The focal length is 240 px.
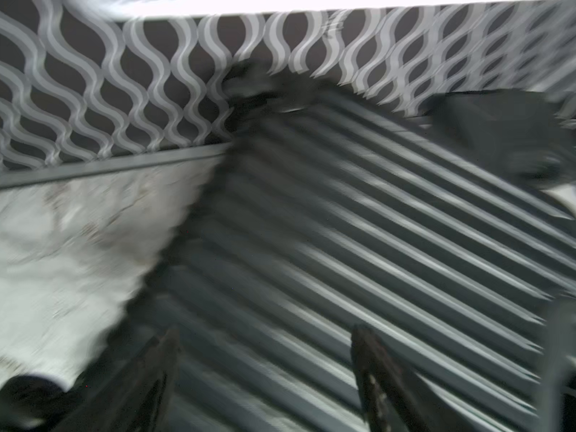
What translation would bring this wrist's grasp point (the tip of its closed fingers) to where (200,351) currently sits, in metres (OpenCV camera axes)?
(-0.049, 0.034, 0.057)

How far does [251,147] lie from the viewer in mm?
208

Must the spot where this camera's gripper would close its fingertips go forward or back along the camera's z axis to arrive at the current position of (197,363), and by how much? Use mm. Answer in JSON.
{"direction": "forward", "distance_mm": 55}

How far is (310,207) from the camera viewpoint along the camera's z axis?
7.81 inches

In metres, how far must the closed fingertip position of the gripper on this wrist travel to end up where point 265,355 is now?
0.075

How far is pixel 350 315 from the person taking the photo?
18.0 centimetres

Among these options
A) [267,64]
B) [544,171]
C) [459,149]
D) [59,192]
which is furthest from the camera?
[544,171]

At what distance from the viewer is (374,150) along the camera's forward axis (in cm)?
22.8

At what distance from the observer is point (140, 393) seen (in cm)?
6.1

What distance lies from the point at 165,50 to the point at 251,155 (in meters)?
0.193

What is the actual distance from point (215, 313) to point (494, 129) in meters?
0.562

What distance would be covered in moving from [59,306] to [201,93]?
343mm

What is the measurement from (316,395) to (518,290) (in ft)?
0.588

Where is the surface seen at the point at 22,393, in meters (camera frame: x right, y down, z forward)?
(-0.181, 0.114, 0.153)

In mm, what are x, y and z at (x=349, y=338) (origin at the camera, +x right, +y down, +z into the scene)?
(42, 79, 174)

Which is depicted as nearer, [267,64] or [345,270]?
[345,270]

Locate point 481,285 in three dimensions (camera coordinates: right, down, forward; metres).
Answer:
(0.151, 0.051, 0.206)

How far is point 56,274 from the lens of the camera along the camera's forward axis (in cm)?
32.0

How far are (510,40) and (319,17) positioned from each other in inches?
13.58

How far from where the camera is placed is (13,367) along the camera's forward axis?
0.931 feet

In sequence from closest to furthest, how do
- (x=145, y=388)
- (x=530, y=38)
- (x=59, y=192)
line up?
(x=145, y=388) → (x=59, y=192) → (x=530, y=38)

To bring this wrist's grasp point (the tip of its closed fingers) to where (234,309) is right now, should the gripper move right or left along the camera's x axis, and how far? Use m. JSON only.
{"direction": "left", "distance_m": 0.030}

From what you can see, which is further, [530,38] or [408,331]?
[530,38]

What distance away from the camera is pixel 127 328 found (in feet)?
0.499

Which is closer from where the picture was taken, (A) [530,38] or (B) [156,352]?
(B) [156,352]

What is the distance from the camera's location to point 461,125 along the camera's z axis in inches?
18.05

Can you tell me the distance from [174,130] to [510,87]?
26.02 inches
